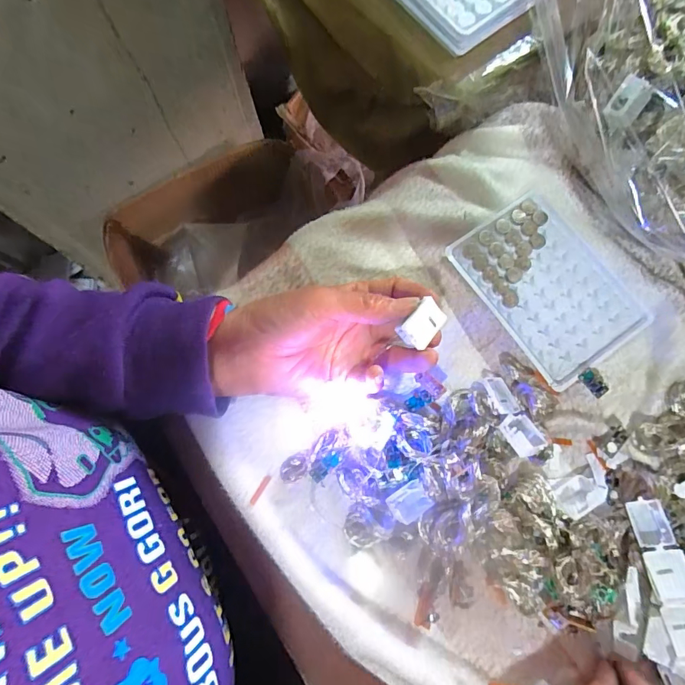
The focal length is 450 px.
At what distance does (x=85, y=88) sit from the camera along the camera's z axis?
627 millimetres

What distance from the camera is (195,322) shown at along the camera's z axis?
272 mm

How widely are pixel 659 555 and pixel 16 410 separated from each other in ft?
1.226

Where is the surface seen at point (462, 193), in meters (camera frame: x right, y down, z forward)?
(0.094, -0.116, 0.350)

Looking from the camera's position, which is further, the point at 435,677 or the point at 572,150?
the point at 572,150

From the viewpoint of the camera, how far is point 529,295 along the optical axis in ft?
1.083

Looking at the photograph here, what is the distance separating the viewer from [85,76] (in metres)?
0.616

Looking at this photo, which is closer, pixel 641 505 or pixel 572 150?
pixel 641 505

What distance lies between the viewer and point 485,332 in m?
0.324

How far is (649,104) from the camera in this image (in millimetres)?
298

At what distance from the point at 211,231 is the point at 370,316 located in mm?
736

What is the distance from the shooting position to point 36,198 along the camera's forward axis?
2.373 feet

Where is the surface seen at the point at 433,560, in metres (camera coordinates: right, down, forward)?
(0.059, 0.140, 0.287)

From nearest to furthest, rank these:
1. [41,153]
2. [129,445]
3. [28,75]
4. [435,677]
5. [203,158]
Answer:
1. [435,677]
2. [129,445]
3. [28,75]
4. [41,153]
5. [203,158]

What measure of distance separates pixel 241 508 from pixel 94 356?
13.0cm

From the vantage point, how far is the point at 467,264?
0.333 meters

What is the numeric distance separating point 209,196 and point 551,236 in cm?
72.4

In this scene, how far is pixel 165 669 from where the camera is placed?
222 millimetres

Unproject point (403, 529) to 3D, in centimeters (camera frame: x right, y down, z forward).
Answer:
(3.9, 12.0, 28.6)

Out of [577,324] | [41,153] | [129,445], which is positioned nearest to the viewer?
[129,445]

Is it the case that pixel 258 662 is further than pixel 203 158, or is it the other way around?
pixel 203 158

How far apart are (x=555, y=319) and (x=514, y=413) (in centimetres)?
8.1

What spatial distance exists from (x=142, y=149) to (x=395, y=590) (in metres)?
0.787
